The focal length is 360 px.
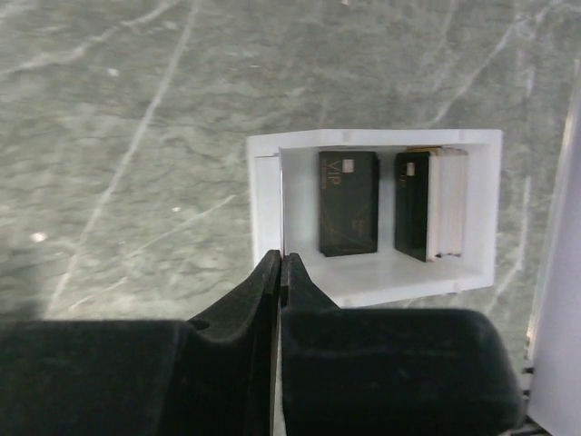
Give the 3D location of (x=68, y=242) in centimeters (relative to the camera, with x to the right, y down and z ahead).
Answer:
(-17.0, 2.0, 26.3)

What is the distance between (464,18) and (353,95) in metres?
0.133

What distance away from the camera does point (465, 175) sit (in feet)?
0.913

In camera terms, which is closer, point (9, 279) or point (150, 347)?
point (150, 347)

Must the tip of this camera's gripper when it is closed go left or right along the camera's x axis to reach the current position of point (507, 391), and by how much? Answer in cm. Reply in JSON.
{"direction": "right", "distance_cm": 2.1}

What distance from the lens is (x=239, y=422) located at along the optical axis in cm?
6.1

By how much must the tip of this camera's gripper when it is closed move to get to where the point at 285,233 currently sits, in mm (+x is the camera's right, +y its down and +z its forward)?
(-7, -1, 158)

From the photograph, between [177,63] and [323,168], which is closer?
[177,63]

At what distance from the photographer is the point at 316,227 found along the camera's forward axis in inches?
12.35

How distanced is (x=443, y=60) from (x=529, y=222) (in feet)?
0.646

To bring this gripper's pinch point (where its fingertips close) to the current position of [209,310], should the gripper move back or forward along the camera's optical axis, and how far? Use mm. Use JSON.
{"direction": "back", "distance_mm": 61}

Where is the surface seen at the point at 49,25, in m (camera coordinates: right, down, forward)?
(-0.169, -0.130, 0.242)

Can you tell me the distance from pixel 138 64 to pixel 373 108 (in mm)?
192

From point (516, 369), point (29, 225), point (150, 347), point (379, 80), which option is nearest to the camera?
point (150, 347)

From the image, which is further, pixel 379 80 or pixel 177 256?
pixel 379 80

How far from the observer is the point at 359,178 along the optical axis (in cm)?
31.2

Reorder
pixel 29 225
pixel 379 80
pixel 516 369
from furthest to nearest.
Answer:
1. pixel 516 369
2. pixel 379 80
3. pixel 29 225

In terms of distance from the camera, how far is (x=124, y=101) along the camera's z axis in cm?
26.0

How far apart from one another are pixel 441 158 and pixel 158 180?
0.713ft

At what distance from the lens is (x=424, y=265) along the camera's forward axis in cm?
30.0

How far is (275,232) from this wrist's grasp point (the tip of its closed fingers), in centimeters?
11.7

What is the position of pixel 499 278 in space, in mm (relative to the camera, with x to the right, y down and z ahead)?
(217, 67, 380)

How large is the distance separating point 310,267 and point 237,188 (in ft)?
0.307

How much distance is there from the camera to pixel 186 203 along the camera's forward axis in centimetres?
28.2

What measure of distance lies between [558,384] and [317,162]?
408 mm

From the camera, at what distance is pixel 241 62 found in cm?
27.9

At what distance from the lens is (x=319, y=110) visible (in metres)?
0.301
